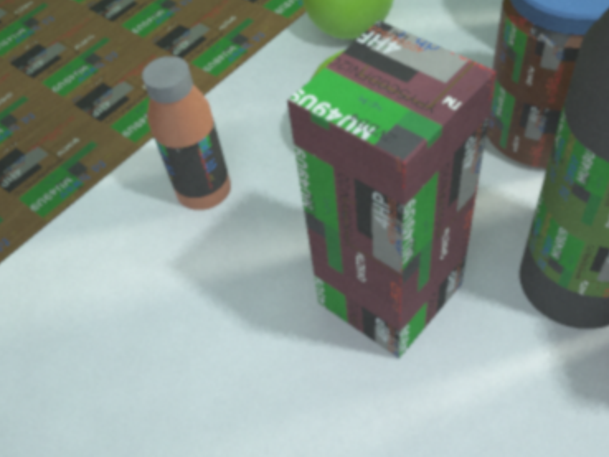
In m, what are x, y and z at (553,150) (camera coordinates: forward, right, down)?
(0.380, 0.133, -0.041)

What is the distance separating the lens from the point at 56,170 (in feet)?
5.135

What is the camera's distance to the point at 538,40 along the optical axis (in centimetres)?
44.3

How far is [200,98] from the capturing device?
0.477 meters

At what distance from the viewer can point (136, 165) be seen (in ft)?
1.879

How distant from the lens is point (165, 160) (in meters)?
0.502

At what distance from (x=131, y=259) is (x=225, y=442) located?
16.1 centimetres

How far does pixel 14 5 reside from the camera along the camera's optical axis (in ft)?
6.427

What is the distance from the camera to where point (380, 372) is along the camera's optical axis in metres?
0.444

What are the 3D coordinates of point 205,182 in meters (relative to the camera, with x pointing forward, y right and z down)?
(0.515, -0.072, -0.033)

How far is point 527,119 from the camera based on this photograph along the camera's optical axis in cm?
49.4

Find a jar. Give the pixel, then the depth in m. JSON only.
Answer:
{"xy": [548, 38], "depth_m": 0.440}
